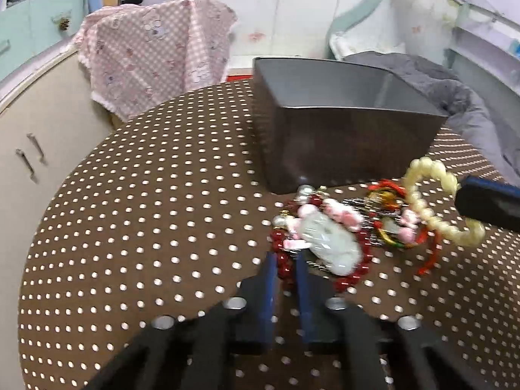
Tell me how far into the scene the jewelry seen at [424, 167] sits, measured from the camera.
Around 10.7 cm.

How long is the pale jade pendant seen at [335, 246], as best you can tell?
Around 4.2 cm.

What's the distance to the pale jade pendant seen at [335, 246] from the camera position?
Around 13.0 cm.

